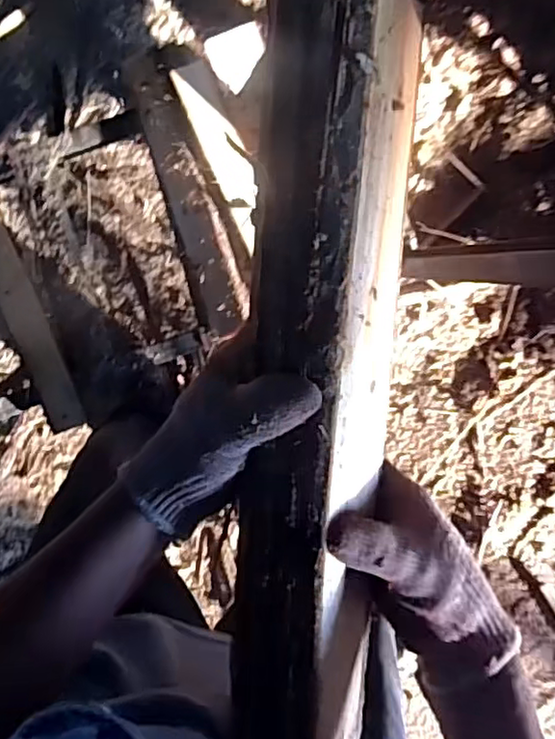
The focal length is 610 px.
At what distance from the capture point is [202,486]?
1.201 ft

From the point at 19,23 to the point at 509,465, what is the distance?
4.461 feet

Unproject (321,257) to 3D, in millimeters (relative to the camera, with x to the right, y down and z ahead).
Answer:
(23, -63, 331)

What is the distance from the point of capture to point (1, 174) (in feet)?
3.18

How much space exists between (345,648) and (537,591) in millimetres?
1110

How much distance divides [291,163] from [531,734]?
355mm

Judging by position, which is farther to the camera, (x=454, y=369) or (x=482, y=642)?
(x=454, y=369)

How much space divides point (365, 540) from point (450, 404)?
1001 mm

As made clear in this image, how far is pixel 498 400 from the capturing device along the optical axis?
133.7 cm

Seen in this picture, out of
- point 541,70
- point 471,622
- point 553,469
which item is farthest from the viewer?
point 553,469

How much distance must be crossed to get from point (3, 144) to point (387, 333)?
1056 mm

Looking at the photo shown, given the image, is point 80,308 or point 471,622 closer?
point 471,622

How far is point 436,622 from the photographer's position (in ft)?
1.30

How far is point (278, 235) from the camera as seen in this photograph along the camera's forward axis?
0.33m

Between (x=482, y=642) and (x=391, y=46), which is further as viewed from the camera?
(x=482, y=642)

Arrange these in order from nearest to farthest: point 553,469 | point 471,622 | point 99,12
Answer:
point 471,622 → point 99,12 → point 553,469

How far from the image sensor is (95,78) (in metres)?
1.15

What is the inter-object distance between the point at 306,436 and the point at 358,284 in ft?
0.30

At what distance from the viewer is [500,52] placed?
1190 mm

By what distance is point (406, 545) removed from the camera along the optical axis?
1.280 ft

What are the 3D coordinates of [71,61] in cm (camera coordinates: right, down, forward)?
(-42.0, -63.2, 113.5)

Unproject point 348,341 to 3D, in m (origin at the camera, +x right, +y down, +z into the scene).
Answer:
(0.039, -0.018, 0.351)

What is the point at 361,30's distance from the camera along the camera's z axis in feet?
1.00
